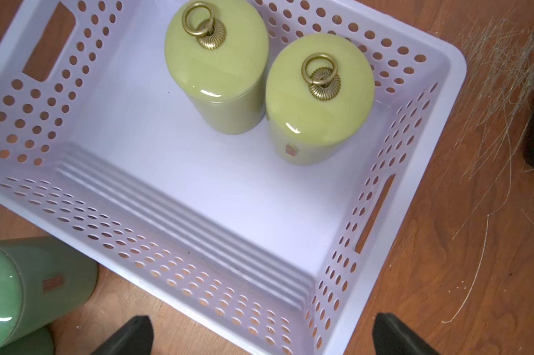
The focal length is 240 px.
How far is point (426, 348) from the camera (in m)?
0.074
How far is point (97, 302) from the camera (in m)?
0.254
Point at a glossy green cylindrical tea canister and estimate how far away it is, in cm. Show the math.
Position in the image: (216, 33)
Opposite edges: (165, 59), (266, 65)
Span in pixels = sqrt((266 - 165)^2 + (65 - 59)^2) = 101 px
Physical span: about 7.4 cm
Distance from the camera = focal length * physical span / span in pixels = 240 * 7.4 / 101 = 17.6 cm
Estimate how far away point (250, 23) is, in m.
0.170
